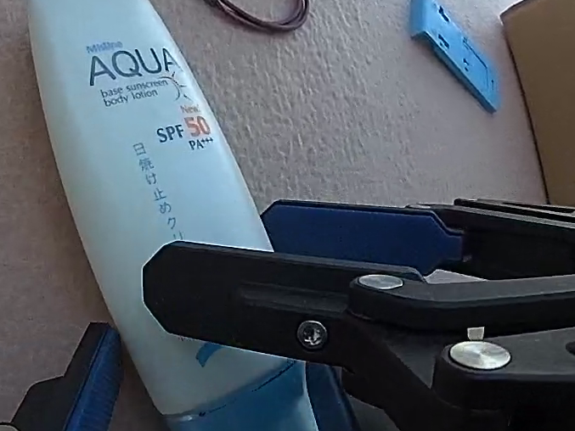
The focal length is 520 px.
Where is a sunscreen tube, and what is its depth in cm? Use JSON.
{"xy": [145, 174], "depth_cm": 11.7}
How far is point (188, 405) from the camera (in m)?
0.110
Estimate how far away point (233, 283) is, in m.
0.093
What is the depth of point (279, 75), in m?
0.184
